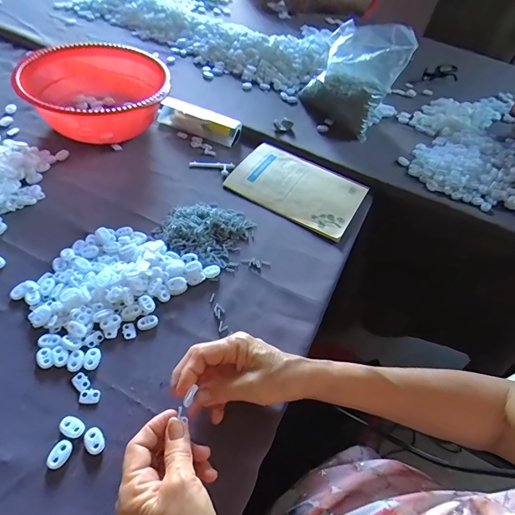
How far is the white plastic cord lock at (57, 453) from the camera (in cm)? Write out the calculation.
Edge pixels: (69, 440), (49, 469)
Real size ≈ 3.1 cm
Size in pixels = √((69 - 49)² + (469 - 440)²) = 35 px
Focal length ≈ 350 px
Distance from the camera = focal length × real size / size in pixels = 350 × 3.1 / 35 = 31.0 cm
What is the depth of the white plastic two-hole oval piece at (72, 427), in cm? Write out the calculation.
Edge pixels: (58, 427), (85, 427)
Real size ≈ 2.5 cm
Size in pixels = 85 - 58 = 27 px
Distance from the camera = focal length × real size / size in pixels = 350 × 2.5 / 27 = 32.4 cm
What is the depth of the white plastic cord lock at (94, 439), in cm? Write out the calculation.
Edge pixels: (94, 427), (94, 455)
Real size ≈ 2.6 cm
Size in pixels = 455 - 427 = 28 px
Distance from the camera = focal length × real size / size in pixels = 350 × 2.6 / 28 = 32.5 cm
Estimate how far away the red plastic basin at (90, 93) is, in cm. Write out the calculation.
Edge pixels: (13, 89), (170, 89)
Real size ≈ 28.3 cm
Size in pixels = 170 - 13 = 157 px
Distance from the camera = focal length × real size / size in pixels = 350 × 28.3 / 157 = 63.1 cm
